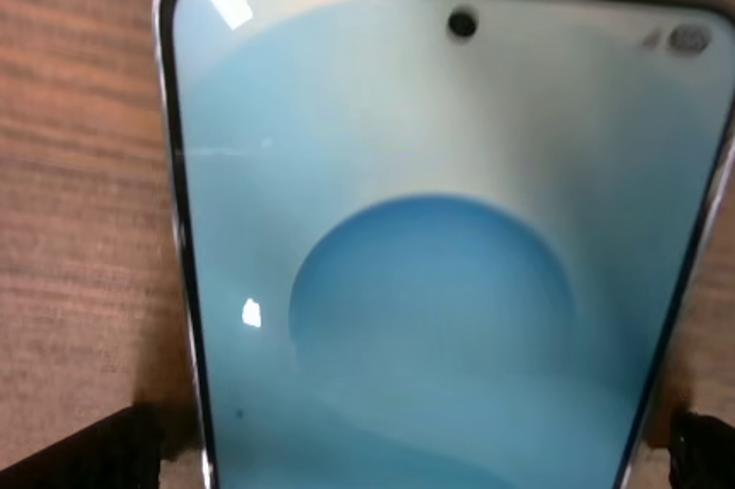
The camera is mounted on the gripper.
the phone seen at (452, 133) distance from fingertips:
0.05 meters
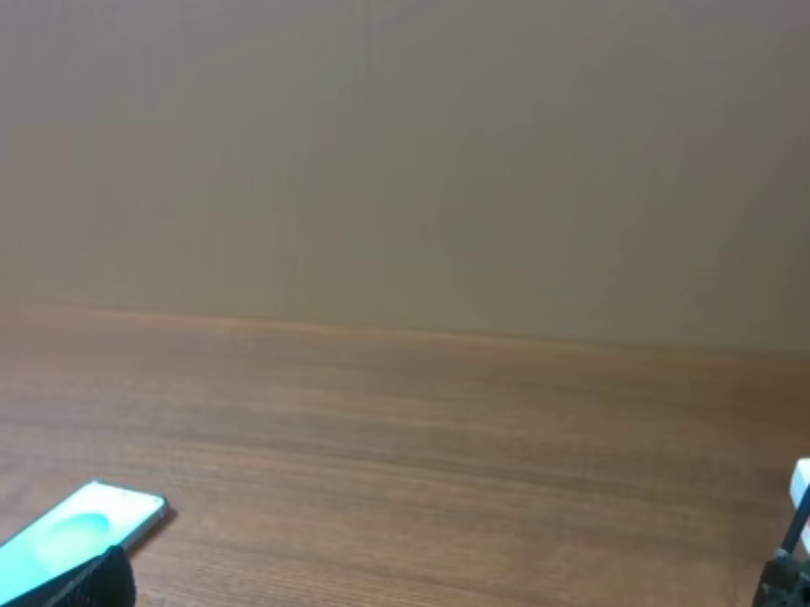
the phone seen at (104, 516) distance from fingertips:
0.36 meters
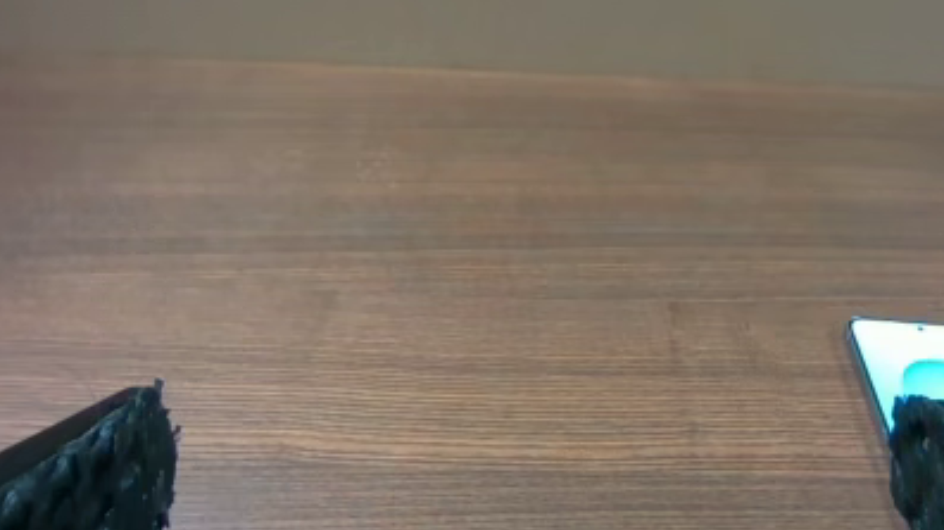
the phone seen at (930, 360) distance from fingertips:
0.32 meters
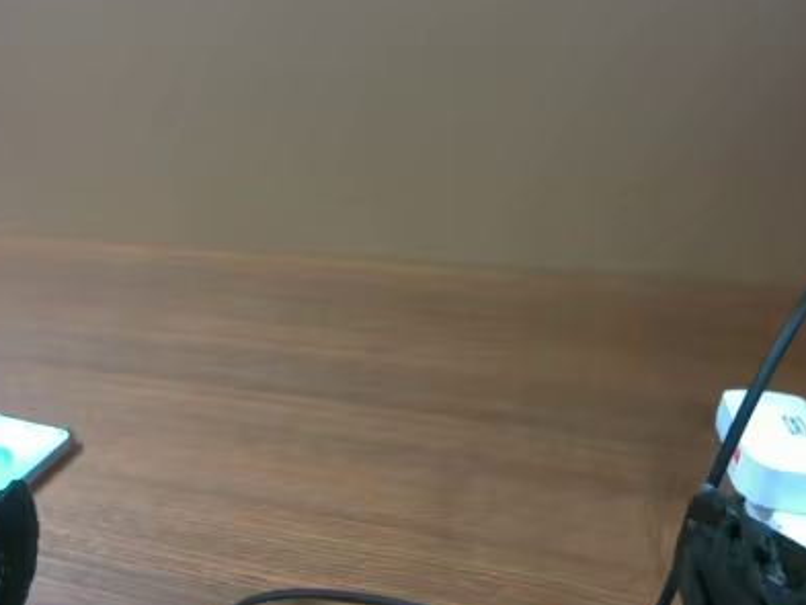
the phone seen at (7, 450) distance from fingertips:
0.36 meters
